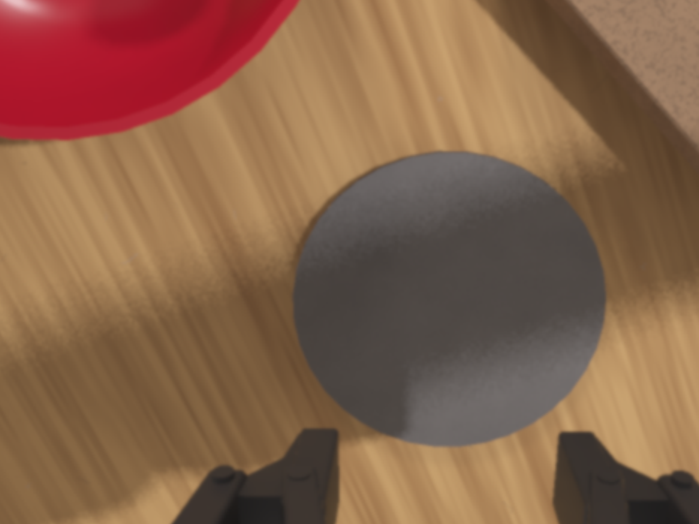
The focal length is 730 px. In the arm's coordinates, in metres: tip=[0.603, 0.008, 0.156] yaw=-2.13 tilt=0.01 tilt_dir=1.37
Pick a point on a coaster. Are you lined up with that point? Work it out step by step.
Coaster: at (449, 298)
Spot straight below the gripper: (439, 348)
Error right in the picture ~ 0.002 m
Error up in the picture ~ 0.017 m
Picture right, in the arm's axes = (cos(yaw), sin(yaw)) = (cos(-2.13), sin(-2.13)) = (-0.531, -0.848)
Picture up, in the arm's axes = (-sin(yaw), cos(yaw)) = (0.848, -0.531)
Move = error right * picture right + error up * picture up = 0.002 * (-0.531, -0.848) + 0.017 * (0.848, -0.531) = (0.013, -0.011) m
Target = tip + move = (0.603, 0.008) + (0.013, -0.011) = (0.616, -0.003) m
Distance to move = sqrt(0.013**2 + (-0.011)**2) = 0.017 m
Lined up (within 0.02 m)? 0.017 < 0.02, so yes
